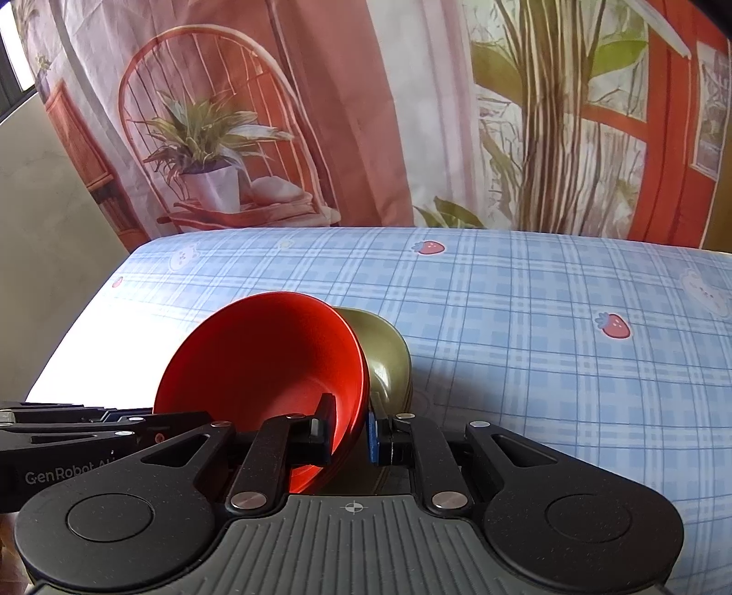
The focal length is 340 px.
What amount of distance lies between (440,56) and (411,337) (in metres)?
0.289

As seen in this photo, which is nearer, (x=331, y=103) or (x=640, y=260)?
(x=640, y=260)

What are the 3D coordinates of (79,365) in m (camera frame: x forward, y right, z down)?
(0.343, -0.362, 0.061)

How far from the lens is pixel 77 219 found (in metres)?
0.791

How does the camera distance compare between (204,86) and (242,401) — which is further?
(204,86)

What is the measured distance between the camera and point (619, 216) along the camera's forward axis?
29.9cm

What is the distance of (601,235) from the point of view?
0.332 metres

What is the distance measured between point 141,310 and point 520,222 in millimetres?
499

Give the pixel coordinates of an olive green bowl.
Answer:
(388, 352)

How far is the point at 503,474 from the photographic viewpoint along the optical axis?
62mm

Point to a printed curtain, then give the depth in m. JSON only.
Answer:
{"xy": [367, 113], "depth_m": 0.357}

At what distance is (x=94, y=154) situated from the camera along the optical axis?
0.571m

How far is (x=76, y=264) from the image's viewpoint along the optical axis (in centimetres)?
82.3

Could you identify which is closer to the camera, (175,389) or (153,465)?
(153,465)

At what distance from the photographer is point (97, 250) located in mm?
875

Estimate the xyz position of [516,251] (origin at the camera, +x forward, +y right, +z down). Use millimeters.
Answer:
(294, 155, -64)

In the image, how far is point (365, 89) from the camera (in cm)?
33.1

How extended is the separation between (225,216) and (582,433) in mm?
606

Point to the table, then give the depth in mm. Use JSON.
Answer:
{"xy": [550, 320], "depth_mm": 232}

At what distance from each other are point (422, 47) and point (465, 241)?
21.5 centimetres
